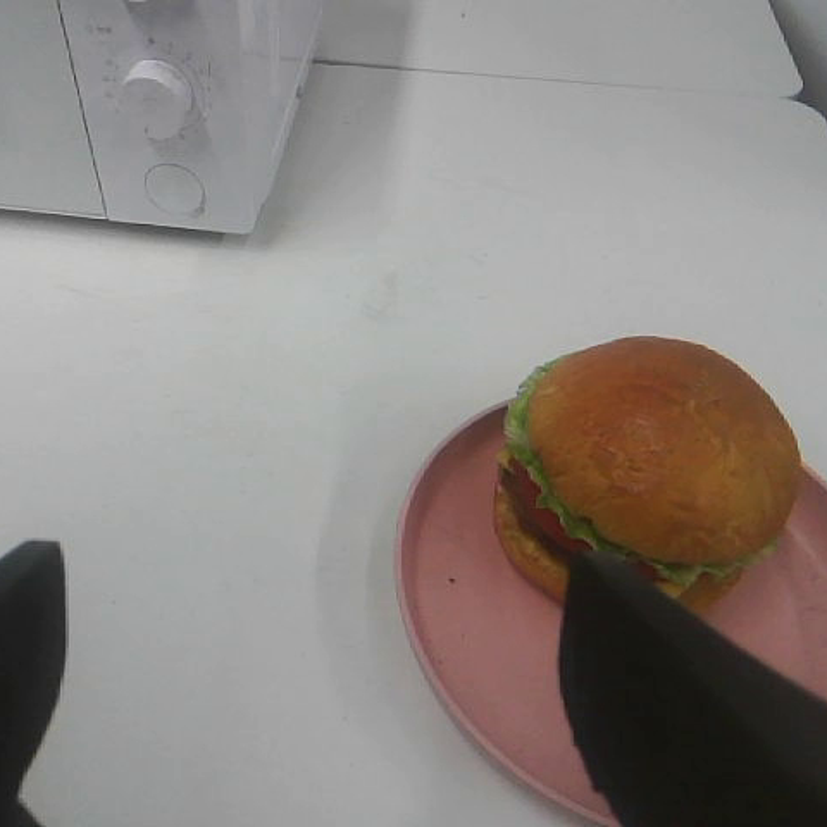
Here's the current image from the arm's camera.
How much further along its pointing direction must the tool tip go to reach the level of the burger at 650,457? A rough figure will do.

163 mm

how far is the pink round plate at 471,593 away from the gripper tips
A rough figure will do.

267 mm

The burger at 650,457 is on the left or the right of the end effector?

right

